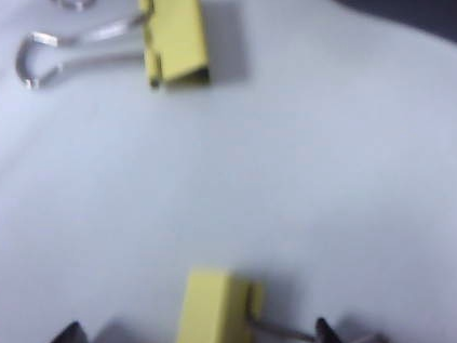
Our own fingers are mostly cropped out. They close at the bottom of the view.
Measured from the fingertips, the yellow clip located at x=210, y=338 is 0.4cm away.
